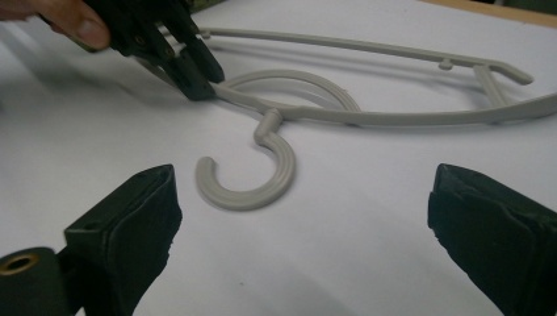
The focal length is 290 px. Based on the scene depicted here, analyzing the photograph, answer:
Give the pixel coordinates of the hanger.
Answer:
(368, 117)

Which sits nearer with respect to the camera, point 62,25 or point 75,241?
point 75,241

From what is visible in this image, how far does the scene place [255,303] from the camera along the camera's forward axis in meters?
0.133

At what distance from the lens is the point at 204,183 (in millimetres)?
181

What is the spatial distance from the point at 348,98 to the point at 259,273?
0.154 metres

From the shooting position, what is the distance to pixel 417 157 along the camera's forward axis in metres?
0.191

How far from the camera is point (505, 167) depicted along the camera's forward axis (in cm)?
18.2

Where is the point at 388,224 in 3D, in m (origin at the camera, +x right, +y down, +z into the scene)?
(0.061, 0.037, 0.159)

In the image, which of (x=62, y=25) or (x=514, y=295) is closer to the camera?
(x=514, y=295)

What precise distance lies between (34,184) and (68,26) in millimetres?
104

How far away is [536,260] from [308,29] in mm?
318

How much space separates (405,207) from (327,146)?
2.51 inches

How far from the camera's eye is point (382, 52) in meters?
0.277

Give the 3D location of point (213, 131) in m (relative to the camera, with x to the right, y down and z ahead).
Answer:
(-0.049, -0.020, 0.215)

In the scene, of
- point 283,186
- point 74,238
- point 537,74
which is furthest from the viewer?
point 537,74

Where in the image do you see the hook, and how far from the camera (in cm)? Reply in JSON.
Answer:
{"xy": [245, 200], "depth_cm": 17.0}

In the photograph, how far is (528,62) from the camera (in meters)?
0.264

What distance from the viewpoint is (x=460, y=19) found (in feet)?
1.094

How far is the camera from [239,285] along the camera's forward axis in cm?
13.9
